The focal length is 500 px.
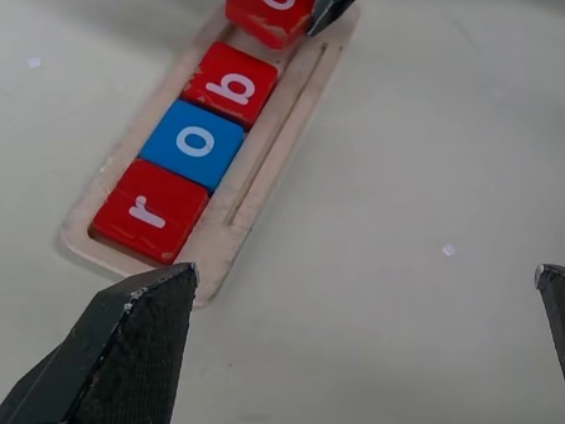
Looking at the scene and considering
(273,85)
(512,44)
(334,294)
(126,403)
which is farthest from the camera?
(512,44)

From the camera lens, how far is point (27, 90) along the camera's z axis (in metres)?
0.203

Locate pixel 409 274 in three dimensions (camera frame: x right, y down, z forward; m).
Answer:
(0.050, 0.025, 0.192)

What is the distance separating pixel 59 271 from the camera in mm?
171

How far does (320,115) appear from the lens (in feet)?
0.714

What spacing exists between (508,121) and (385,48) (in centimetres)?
6.9

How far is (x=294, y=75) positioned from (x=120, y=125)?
7.6 centimetres

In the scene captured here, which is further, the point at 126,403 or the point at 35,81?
the point at 35,81

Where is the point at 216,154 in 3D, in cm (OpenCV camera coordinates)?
(-2.5, -2.2, 19.7)

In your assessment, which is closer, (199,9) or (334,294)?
(334,294)

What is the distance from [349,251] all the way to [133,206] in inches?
3.22

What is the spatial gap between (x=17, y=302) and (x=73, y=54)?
0.105m

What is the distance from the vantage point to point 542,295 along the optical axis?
9.7 centimetres

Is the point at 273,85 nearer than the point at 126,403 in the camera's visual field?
No

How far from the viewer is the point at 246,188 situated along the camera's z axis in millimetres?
196

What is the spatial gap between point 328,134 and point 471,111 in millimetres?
74

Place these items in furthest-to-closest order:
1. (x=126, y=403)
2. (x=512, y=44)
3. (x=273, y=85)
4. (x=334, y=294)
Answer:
(x=512, y=44) → (x=273, y=85) → (x=334, y=294) → (x=126, y=403)

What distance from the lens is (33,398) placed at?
2.39 inches

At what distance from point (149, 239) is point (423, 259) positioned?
10.5cm

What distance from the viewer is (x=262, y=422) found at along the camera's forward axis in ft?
0.527

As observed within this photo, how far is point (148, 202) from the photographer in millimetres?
184

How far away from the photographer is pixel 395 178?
0.689ft

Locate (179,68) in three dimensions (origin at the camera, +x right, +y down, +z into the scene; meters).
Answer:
(-0.042, -0.059, 0.215)
